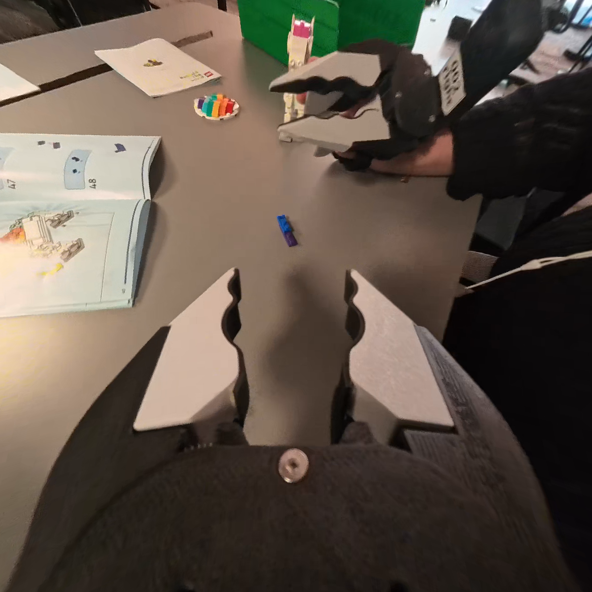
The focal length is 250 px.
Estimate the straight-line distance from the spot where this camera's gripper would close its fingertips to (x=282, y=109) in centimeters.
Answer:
36.3

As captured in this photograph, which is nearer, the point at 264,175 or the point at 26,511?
the point at 26,511

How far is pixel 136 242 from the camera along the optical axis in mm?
220

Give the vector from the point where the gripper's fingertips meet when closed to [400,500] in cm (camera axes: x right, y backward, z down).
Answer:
(1.9, 10.7, 5.3)

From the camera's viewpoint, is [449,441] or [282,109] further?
[282,109]

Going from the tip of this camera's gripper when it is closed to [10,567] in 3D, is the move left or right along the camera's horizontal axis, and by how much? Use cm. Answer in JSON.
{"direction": "left", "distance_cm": 14.3}

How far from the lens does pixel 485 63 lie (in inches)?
7.23

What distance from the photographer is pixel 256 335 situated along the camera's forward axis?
0.657 ft

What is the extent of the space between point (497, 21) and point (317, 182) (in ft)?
0.599

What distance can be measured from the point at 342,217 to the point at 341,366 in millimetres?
167

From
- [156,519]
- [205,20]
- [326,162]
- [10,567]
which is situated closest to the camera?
[156,519]

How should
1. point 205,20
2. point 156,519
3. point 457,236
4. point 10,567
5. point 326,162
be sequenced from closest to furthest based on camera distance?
1. point 156,519
2. point 10,567
3. point 457,236
4. point 326,162
5. point 205,20

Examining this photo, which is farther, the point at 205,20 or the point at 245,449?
the point at 205,20

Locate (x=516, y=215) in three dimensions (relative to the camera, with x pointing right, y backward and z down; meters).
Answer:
(0.713, -0.804, -0.262)

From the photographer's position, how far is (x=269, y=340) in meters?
0.199

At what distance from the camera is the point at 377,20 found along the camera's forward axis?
476 mm

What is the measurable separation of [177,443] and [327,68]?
0.272 m

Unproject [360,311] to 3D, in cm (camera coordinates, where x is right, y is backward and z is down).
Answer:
(2.6, -10.0, 0.6)

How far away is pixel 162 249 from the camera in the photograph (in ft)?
0.763

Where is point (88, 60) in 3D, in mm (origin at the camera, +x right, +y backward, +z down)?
(-334, -398, -378)

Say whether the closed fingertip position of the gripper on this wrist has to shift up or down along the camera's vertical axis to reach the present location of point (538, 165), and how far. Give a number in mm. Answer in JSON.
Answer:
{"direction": "up", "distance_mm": 137}

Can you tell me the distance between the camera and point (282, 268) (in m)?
0.237

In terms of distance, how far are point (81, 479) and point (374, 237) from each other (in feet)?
0.896

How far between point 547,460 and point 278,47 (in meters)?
0.664

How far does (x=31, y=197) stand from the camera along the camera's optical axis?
0.785 feet

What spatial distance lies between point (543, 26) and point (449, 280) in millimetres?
181

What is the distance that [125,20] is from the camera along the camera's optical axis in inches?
19.54
